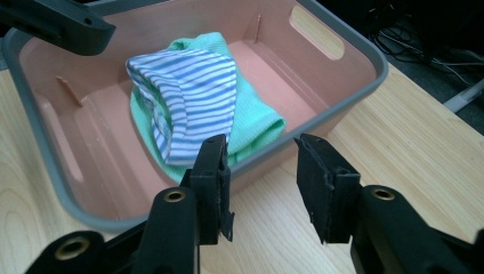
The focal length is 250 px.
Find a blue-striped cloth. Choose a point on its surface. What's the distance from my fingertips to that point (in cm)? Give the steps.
Where the fingertips would meet: at (261, 151), depth ≈ 11.2 cm
Blue-striped cloth: at (187, 77), depth ≈ 25.5 cm
Ahead = object depth - fingertip depth = 25.5 - 11.2 = 14.3 cm
Right of the fingertips ≈ -6.4 cm
Down from the fingertips ≈ -6.8 cm
Distance = √(ahead² + right² + down²) = √(14.3² + (-6.4)² + (-6.8)²) = 17.1 cm
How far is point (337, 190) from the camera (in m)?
0.071
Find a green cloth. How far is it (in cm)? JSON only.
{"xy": [259, 123], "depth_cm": 23.6}
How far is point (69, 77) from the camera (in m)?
0.234
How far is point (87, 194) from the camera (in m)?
0.158
